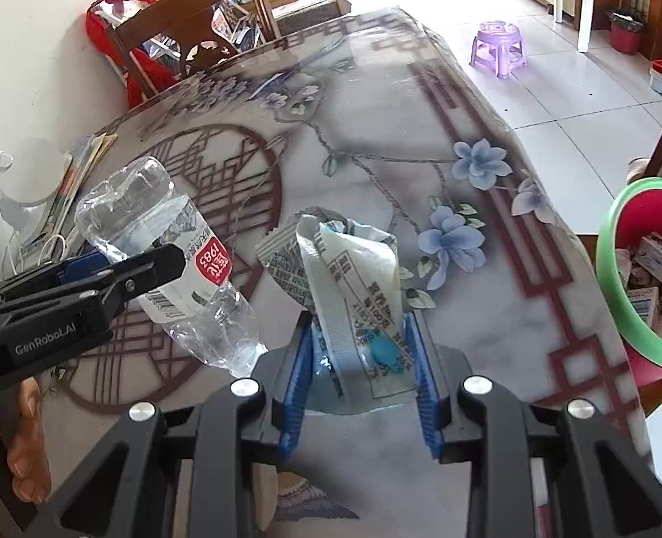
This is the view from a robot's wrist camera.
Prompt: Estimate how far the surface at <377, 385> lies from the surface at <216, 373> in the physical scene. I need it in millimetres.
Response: The 3D distance between the surface at <216, 373> and the surface at <377, 385> comes to 198 mm.

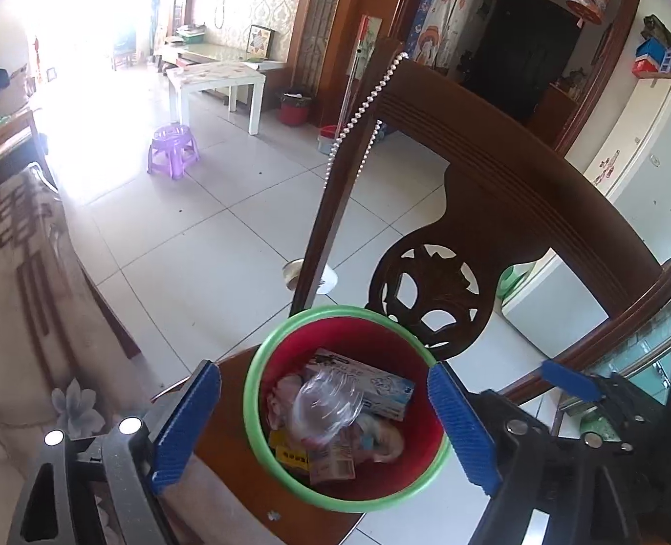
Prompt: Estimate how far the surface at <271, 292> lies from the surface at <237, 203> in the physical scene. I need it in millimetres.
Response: The 3D distance between the surface at <237, 203> and the surface at <271, 292> comes to 535 mm.

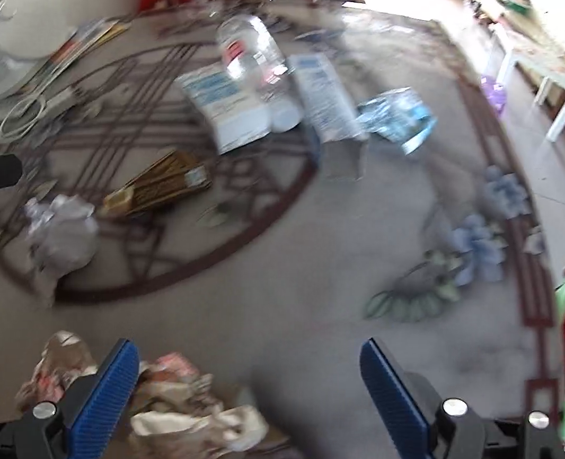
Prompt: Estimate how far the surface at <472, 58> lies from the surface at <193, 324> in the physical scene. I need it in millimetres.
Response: The 3D distance between the surface at <193, 324> and the surface at <472, 58> comes to 2747 mm.

